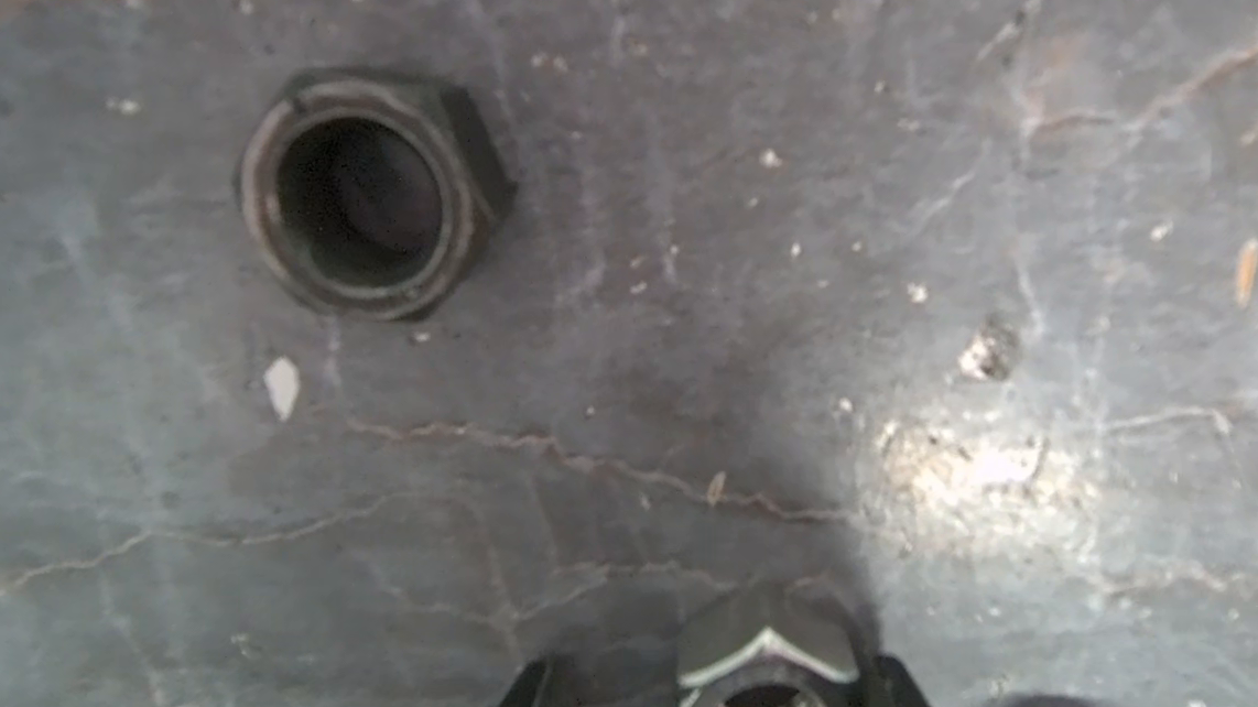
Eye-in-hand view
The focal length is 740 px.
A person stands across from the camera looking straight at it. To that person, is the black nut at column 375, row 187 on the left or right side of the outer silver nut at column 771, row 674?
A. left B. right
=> B
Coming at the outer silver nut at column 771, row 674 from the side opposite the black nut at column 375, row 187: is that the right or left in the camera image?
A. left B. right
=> B
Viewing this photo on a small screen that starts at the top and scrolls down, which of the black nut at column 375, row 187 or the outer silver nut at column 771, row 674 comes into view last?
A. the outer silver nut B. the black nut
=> A
